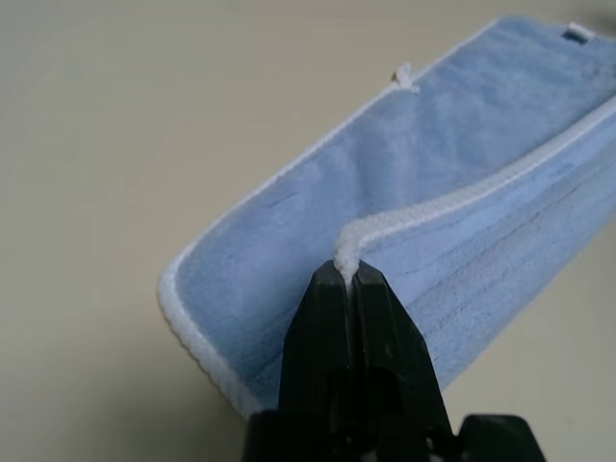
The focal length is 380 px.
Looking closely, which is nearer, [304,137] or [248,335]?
[248,335]

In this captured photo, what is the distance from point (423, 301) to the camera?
0.16 metres

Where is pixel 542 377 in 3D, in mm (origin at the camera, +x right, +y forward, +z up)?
(107, 171, -65)

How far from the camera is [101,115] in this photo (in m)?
0.21

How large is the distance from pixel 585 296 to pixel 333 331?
18.0 cm

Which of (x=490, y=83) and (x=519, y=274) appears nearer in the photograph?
(x=519, y=274)

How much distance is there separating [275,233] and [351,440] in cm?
11.5

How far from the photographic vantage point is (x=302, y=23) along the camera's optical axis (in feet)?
0.97

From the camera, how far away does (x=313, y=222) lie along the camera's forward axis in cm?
17.6

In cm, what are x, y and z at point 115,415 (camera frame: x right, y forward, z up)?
(-7.1, 13.8, -6.7)

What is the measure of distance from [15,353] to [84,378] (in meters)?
0.03

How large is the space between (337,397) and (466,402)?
114 millimetres

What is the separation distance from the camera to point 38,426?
0.434ft

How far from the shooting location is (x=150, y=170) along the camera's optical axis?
199 millimetres

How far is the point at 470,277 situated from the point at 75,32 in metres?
0.29

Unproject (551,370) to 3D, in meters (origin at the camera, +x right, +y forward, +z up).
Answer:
(0.113, 0.173, -0.063)

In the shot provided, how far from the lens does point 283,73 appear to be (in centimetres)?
25.8

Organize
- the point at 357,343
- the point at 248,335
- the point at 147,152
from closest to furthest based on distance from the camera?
the point at 357,343, the point at 248,335, the point at 147,152

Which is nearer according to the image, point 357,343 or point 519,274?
point 357,343

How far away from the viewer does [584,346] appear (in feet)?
0.60

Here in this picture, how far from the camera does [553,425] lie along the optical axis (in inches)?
6.32

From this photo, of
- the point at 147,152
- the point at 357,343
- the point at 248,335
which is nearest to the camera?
the point at 357,343

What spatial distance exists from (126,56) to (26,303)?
171mm
